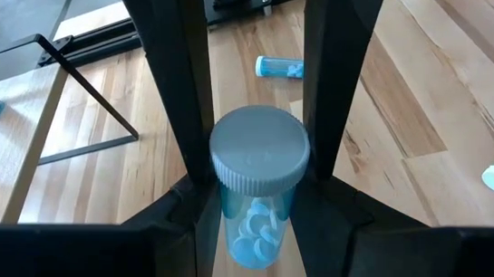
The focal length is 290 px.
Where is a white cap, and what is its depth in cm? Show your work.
Pixel: (258, 141)
Edge pixels: (210, 151), (309, 151)
Span in the image = 309 - 210 = 99 px
Actual span ~ 2.7 cm
Depth = focal length * actual span / span in the image = 290 * 2.7 / 99 = 7.9 cm
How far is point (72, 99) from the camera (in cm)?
49.3
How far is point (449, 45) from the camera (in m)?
0.339
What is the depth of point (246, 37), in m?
0.452
